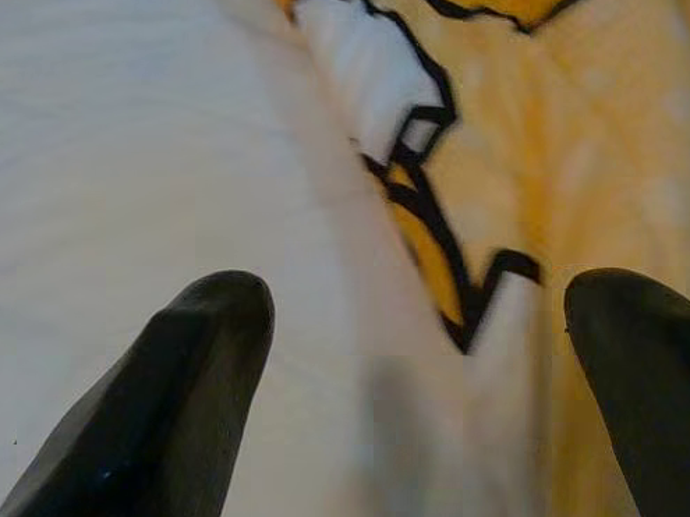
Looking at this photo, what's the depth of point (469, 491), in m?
0.178

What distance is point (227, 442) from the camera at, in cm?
8.4

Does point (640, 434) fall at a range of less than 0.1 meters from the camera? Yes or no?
yes

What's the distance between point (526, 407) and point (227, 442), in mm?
76

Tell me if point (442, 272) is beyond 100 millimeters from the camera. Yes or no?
yes

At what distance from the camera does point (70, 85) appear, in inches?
12.8

